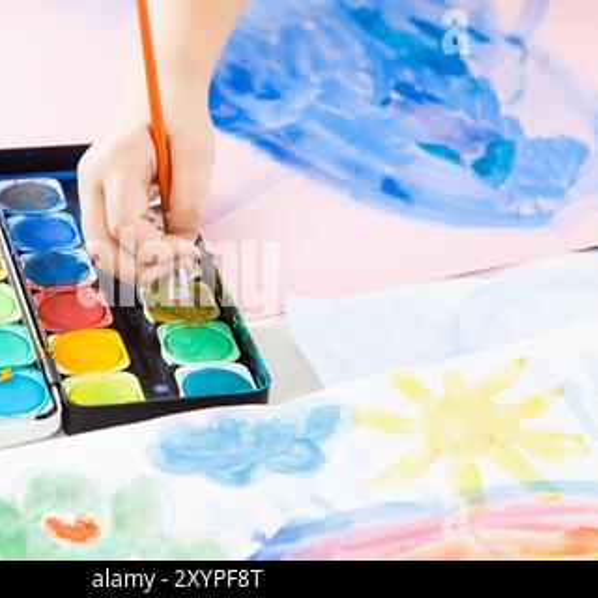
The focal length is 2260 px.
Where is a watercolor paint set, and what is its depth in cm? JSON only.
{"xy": [12, 318], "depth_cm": 92.6}
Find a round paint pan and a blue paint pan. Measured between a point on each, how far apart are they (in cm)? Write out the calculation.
Round paint pan: at (8, 395), depth ≈ 88.9 cm
Blue paint pan: at (43, 232), depth ≈ 97.3 cm
Difference across the image ≈ 6.7 cm
Depth difference = 97.3 − 88.9 = 8.4 cm
Distance = √(difference across the image² + depth difference²) = √(6.7² + 8.4²) = 10.7 cm
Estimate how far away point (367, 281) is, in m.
0.974
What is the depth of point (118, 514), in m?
0.837
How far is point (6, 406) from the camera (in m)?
0.883
